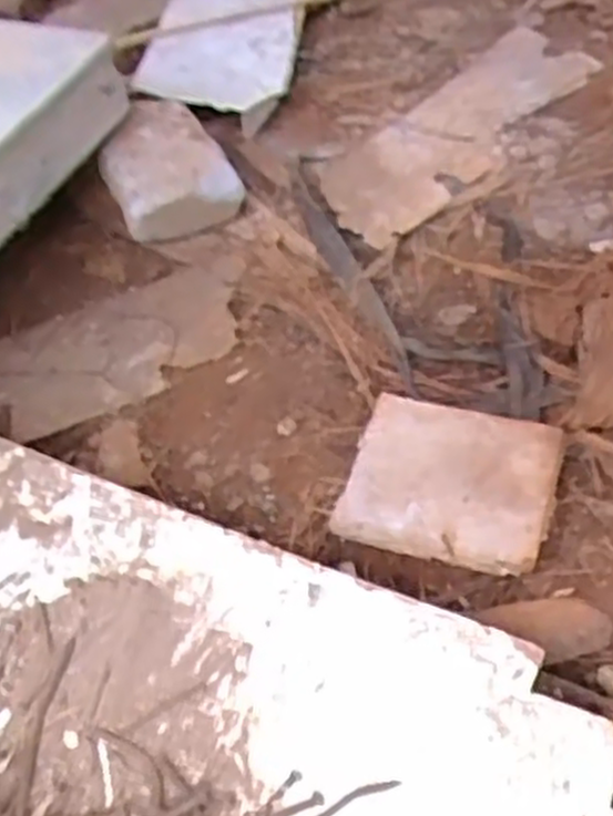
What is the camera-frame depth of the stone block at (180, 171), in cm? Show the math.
Edge pixels: (134, 100), (198, 231)
True span across the view ≈ 9.9 cm
Span in the image = √((198 − 134)² + (231 − 100)²) = 146 px
Focal length ≈ 880 px
Depth = focal length × true span ÷ span in the image = 880 × 9.9 ÷ 146 = 59.7 cm
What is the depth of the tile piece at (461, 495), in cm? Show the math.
Edge pixels: (352, 464), (554, 510)
True span across the view ≈ 11.1 cm
Span in the image = √((554 − 352)² + (510 − 464)²) = 207 px
Depth = focal length × true span ÷ span in the image = 880 × 11.1 ÷ 207 = 47.2 cm
